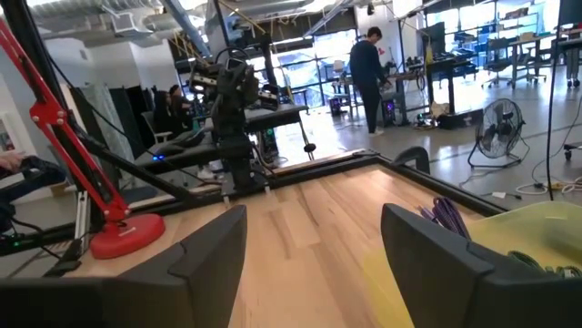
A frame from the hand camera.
Which is more close to camera, the surface at [166, 286] or the surface at [450, 99]?
Answer: The surface at [166, 286]
distance the surface at [166, 286] and the surface at [135, 115]
Answer: 6.03m
Please verify whether the lens is less than 2m from the surface at [119, 87]. Answer yes or no.
Answer: No
I'm trying to figure out if the surface at [135, 115] or the surface at [535, 58] is closer to the camera. Which?
Answer: The surface at [535, 58]
What's the camera's distance to the surface at [139, 87]?
Answer: 5.18m
